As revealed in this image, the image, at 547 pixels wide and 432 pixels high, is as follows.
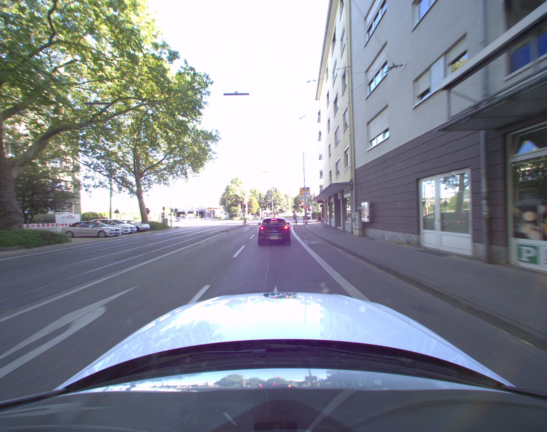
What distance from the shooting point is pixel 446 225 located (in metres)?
6.43

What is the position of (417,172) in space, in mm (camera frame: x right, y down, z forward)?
(5014, -1519, 7348)

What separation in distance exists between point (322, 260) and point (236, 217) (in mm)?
68851

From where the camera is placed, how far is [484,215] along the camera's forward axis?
5.01 meters

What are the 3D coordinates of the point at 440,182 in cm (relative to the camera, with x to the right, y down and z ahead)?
(525, -104, 658)

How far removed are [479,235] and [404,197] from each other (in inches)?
122

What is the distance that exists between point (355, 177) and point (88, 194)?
2924cm

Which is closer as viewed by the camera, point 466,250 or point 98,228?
point 466,250

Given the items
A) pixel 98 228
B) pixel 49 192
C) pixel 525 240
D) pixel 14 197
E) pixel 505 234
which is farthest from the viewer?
pixel 49 192

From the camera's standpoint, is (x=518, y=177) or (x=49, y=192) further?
(x=49, y=192)

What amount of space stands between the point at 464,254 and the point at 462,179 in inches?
82.6

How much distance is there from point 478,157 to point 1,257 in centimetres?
1882

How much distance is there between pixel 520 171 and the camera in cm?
1001

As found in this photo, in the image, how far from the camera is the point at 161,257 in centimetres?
793

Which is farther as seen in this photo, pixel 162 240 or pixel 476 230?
pixel 162 240

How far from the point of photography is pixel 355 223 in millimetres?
11962

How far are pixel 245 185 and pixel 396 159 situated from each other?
69.2m

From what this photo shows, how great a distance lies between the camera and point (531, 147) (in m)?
4.94

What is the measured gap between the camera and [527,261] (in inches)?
173

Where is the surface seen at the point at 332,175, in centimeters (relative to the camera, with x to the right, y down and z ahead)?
(544, -386, 2023)

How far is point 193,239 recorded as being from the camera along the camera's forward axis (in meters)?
13.8

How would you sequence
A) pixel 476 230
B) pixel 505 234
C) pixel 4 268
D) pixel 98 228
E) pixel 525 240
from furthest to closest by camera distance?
pixel 98 228, pixel 4 268, pixel 476 230, pixel 505 234, pixel 525 240

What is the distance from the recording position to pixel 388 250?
731 centimetres
